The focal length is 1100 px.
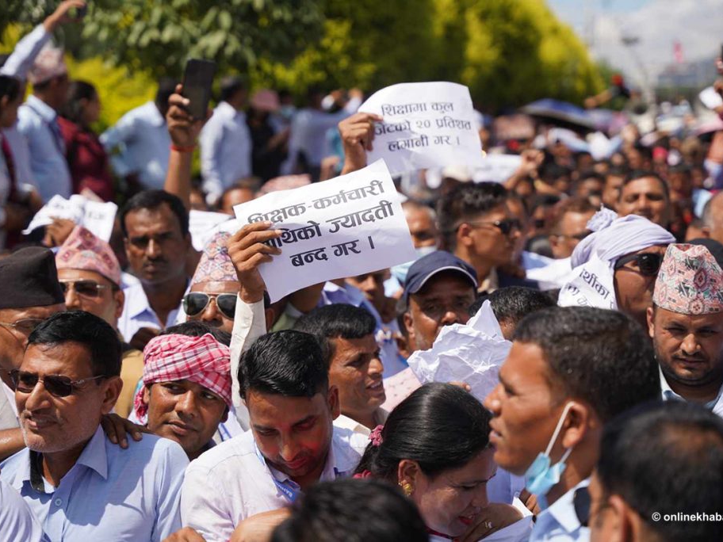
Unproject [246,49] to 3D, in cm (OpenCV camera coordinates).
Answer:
(-102, -196, 970)

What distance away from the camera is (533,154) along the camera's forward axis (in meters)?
9.08

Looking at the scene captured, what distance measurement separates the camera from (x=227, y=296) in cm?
517

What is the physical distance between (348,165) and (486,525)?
2.23 m

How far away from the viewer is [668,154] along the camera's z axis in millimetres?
18892

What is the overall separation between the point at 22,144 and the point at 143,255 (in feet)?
6.63

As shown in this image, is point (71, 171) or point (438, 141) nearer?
point (438, 141)

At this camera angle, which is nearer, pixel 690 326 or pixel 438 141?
pixel 690 326

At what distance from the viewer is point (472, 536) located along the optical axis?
3.55m

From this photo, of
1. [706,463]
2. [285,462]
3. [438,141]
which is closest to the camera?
[706,463]

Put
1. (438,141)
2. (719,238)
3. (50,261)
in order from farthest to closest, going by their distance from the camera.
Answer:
(719,238)
(438,141)
(50,261)

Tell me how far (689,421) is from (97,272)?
386 centimetres

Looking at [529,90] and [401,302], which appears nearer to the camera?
[401,302]

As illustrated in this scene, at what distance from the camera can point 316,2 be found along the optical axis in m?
10.6

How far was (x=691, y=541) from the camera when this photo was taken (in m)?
2.26

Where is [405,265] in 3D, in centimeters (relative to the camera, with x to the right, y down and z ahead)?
(28, -3, 703)

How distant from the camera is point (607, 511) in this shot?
2.35m

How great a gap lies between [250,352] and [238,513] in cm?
56

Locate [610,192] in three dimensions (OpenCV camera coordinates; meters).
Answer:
(2.15, -0.68, 9.43)

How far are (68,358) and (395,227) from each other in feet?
4.44

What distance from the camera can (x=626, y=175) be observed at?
9075mm

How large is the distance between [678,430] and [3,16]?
200 inches

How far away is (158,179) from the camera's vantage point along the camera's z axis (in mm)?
10572
